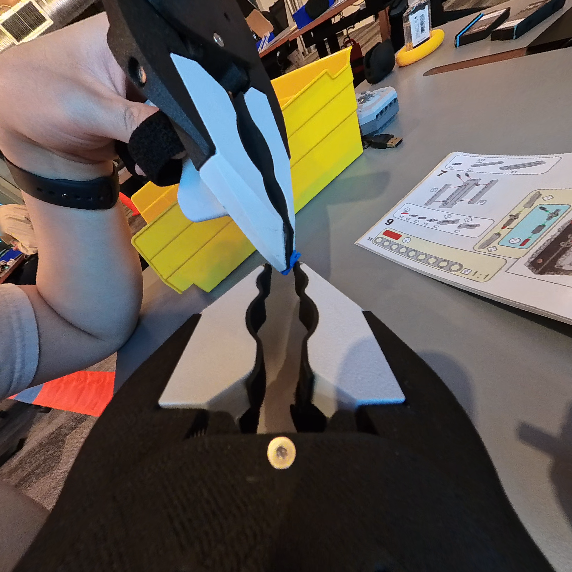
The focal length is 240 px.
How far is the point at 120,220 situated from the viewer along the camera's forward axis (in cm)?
22.0

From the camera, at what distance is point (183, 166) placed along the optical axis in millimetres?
131

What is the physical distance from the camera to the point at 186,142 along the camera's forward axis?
104mm

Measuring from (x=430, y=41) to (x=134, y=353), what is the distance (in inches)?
24.78

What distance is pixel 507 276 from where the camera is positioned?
5.15 inches

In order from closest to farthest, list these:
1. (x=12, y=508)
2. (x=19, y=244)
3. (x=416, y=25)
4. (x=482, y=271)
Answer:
(x=482, y=271) < (x=12, y=508) < (x=416, y=25) < (x=19, y=244)

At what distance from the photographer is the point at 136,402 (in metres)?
0.064

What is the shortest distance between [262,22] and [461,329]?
361.7 cm

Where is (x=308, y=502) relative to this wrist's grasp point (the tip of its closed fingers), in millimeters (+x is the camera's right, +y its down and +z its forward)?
(6, 52, -110)

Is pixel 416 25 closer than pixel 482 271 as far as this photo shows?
No

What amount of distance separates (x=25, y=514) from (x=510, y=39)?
2.252 ft

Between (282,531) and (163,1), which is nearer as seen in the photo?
(282,531)

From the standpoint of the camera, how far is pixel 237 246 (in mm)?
276

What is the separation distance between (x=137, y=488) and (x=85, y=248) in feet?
0.767

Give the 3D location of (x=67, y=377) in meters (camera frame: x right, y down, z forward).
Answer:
(-0.922, 0.384, 1.014)

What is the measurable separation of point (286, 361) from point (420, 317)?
0.097 metres

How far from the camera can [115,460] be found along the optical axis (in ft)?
0.173

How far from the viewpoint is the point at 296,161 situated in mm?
260

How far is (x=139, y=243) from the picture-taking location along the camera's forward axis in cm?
21.7

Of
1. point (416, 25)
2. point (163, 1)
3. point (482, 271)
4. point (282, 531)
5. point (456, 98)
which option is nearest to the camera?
point (282, 531)

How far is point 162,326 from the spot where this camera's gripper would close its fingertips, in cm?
21.8

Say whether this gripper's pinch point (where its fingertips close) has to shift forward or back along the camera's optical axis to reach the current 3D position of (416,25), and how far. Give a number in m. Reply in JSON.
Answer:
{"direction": "forward", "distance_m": 0.221}

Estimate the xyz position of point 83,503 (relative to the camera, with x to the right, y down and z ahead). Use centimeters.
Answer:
(-3.9, 4.2, 4.7)

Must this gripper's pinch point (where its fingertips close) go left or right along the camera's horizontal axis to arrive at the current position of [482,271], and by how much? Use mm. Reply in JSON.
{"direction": "right", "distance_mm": 117}

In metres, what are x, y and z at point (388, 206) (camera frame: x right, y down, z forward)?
(0.096, -0.075, 0.225)

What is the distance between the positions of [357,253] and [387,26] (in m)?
3.498
